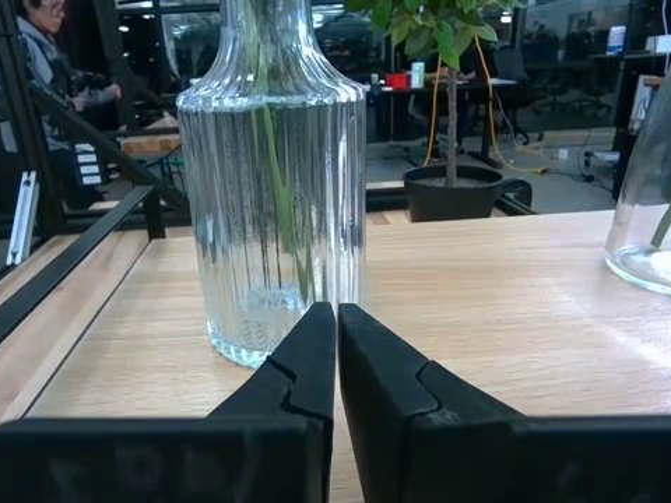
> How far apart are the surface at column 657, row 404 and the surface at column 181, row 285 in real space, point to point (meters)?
0.467m
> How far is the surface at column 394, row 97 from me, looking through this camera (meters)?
4.789m
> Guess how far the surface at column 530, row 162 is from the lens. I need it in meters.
4.563m
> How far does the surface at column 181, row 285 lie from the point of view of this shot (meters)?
0.542m
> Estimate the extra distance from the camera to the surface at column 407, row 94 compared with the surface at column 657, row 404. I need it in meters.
4.351m
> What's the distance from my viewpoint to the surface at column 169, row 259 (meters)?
0.617m
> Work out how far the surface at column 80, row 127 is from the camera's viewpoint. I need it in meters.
0.649m
